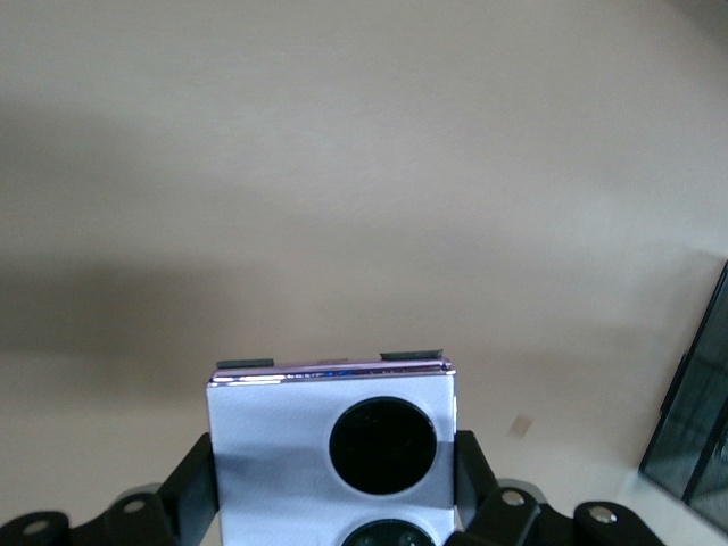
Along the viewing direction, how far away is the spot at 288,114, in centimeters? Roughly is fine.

Roughly 26 cm

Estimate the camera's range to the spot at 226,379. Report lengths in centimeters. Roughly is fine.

Roughly 13 cm

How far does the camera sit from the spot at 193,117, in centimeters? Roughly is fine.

Roughly 24 cm

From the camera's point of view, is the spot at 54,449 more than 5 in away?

Yes

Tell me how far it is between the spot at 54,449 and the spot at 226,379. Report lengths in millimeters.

Roughly 205 mm

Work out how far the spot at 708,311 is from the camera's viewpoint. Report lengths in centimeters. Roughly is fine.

Roughly 58 cm

